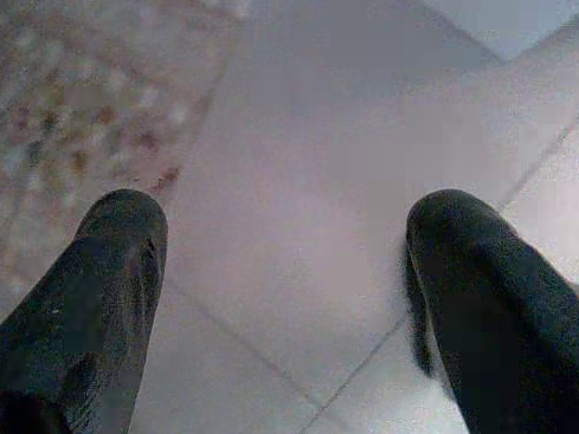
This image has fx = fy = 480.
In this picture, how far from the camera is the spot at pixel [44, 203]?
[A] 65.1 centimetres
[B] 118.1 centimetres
A
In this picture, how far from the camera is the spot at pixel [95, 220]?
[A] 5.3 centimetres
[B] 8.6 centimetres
B
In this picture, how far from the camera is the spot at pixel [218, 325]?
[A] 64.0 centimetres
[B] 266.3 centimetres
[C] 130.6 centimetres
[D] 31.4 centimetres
A
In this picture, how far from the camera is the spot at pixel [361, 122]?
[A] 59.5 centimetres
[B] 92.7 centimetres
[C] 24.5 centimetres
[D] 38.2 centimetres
A
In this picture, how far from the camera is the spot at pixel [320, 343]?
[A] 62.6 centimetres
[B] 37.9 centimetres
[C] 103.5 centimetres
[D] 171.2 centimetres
A
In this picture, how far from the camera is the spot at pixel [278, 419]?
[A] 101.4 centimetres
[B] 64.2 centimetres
B
